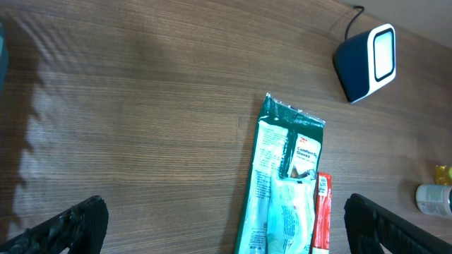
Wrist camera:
**Question:** How far do I shift left or right to line up with the packet at 289,130? Give it in millimeters. Answer in JSON. Count right as positive.
**Answer:** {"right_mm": 101}

**Question:** How much space is there between your fingertips and the barcode? Give it in millimeters. Answer in JSON.
**Answer:** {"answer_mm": 346}

**Question:** how far do I still have to push forward to be even with the packet at 289,130
Give it in millimeters. Answer in JSON.
**Answer:** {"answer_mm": 262}

